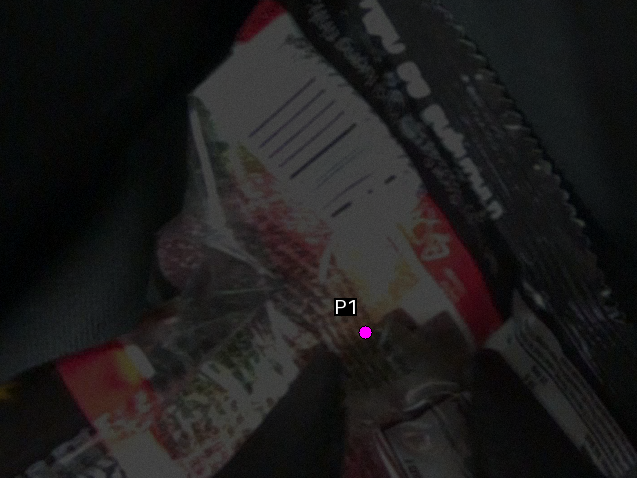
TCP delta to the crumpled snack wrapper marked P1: 0.5 centimetres left, 1.0 centimetres up, 0.4 centimetres forward
